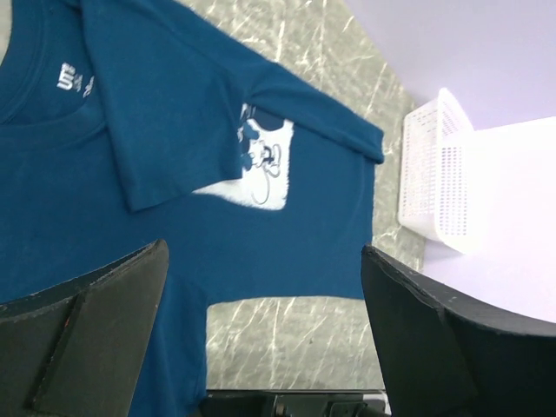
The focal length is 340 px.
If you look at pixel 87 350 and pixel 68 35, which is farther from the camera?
pixel 68 35

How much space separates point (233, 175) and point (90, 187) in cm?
16.6

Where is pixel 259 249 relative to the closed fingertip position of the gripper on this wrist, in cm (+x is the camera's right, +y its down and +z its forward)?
(-1.8, 3.6, 31.9)

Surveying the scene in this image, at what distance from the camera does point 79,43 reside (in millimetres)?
312

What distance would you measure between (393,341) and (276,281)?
1.279 feet

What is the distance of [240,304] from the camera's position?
44.2 cm

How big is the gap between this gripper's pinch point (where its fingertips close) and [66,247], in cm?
23.5

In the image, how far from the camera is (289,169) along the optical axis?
0.521m

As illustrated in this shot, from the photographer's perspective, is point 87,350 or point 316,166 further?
point 316,166

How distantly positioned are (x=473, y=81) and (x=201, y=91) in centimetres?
69.3

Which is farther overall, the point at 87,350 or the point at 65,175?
the point at 65,175

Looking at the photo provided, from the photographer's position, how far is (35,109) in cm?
28.7

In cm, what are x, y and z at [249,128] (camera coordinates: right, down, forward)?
(-3.7, -11.3, 46.6)

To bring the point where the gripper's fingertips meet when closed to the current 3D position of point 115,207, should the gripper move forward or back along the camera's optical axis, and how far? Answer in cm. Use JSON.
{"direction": "forward", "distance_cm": 18.2}

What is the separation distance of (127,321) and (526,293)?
90.0 cm

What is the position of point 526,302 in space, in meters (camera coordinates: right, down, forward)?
(0.557, 0.205, 0.748)

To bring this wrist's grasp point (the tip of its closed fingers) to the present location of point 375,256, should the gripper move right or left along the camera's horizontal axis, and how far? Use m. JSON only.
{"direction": "right", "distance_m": 0.043}

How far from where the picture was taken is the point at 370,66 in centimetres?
72.9

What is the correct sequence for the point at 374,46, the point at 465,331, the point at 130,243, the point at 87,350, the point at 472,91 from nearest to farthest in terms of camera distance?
the point at 465,331, the point at 87,350, the point at 130,243, the point at 374,46, the point at 472,91

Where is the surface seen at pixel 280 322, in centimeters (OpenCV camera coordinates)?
(0.5, 16.3, 49.4)

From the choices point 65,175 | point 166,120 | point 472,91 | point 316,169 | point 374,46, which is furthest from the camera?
point 472,91

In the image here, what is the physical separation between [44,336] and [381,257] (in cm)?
10.3

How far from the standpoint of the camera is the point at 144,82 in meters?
0.352

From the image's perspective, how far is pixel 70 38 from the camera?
1.009 feet

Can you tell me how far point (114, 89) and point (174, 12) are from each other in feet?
0.411

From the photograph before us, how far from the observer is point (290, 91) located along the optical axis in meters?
0.517

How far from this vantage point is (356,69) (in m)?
0.686
